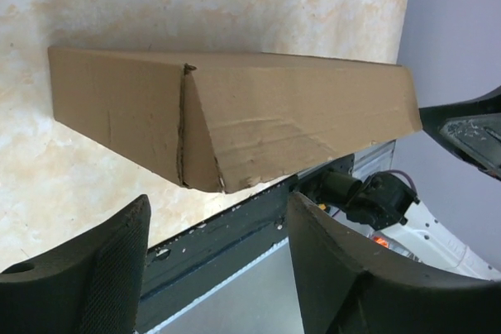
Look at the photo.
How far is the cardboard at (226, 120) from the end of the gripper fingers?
Approx. 4.3 cm.
